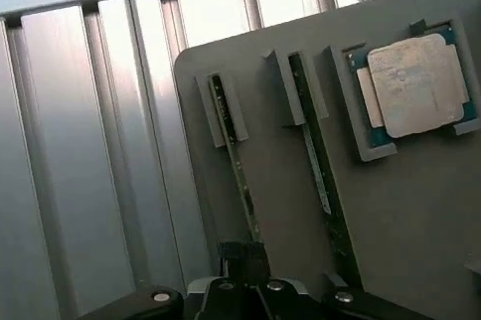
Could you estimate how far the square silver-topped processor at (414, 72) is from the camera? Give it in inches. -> ~7.1 inches
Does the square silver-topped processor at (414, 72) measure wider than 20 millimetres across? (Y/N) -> Y
